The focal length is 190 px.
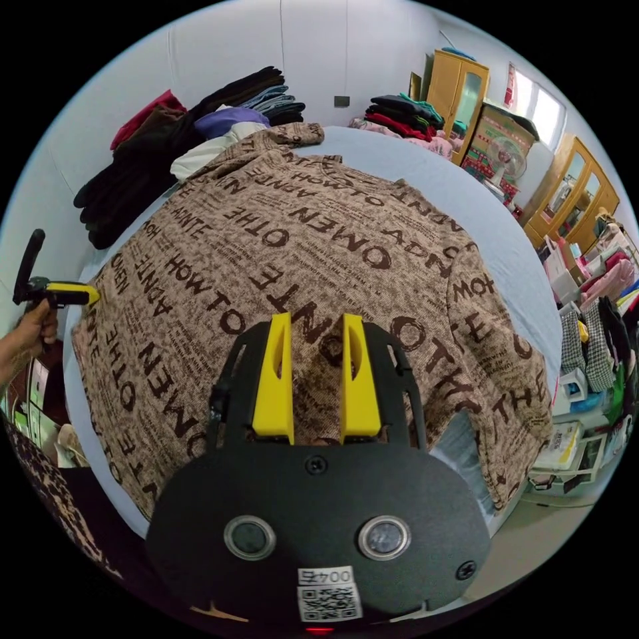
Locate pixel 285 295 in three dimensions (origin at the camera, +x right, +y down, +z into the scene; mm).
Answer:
(-36, -28, 185)

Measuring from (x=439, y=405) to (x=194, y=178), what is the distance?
0.573m

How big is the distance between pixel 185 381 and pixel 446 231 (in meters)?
0.387

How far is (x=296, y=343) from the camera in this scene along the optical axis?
0.166 m

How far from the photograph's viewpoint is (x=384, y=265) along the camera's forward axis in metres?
0.200

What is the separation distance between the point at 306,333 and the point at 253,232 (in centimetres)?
16.1

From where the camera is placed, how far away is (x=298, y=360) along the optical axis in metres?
0.160

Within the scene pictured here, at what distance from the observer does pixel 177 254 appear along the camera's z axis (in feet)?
0.710

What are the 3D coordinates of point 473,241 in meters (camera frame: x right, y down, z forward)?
(0.227, -0.121, 0.204)

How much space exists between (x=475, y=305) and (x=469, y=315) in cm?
2.9

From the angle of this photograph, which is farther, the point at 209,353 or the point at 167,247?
the point at 167,247

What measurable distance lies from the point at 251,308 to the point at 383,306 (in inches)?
5.20

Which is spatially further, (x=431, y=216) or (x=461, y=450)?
(x=431, y=216)

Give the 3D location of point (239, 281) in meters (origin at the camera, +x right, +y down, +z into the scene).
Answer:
(-0.089, -0.046, 0.193)

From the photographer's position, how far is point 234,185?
0.896ft

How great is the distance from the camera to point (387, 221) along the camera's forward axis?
0.764 ft

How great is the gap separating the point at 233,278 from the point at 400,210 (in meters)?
0.264

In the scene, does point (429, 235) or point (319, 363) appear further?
point (429, 235)

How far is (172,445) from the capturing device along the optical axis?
0.124 metres

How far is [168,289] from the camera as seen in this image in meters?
0.193

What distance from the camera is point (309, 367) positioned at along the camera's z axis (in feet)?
0.518
